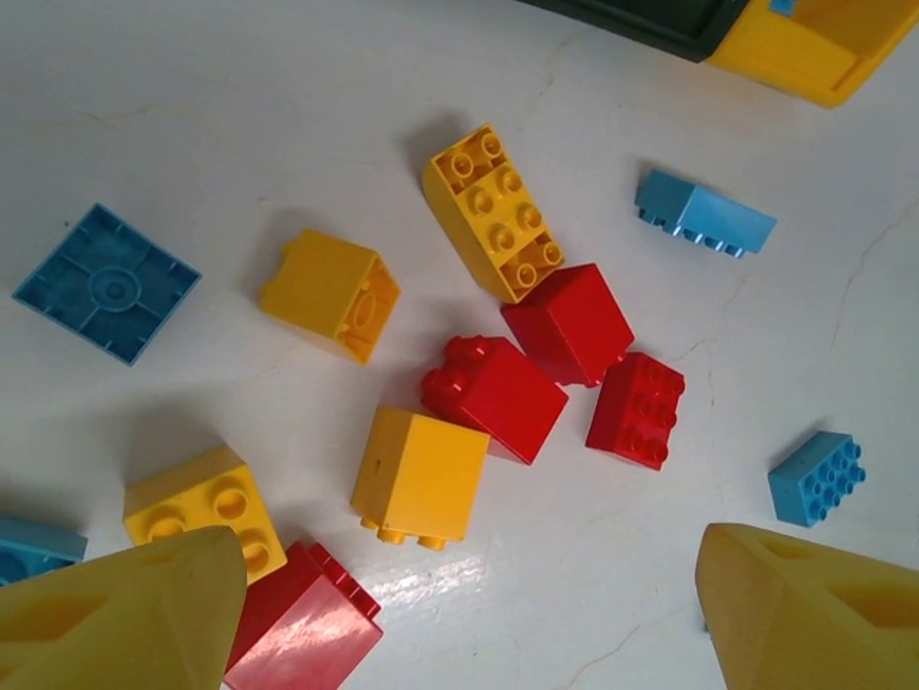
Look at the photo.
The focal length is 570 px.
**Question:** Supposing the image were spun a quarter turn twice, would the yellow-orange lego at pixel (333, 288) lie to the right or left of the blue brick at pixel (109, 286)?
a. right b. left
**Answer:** b. left

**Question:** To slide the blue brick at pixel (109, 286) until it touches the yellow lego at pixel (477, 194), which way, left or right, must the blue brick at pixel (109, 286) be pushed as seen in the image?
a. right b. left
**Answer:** a. right

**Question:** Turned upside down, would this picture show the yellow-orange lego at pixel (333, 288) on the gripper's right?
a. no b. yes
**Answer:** b. yes

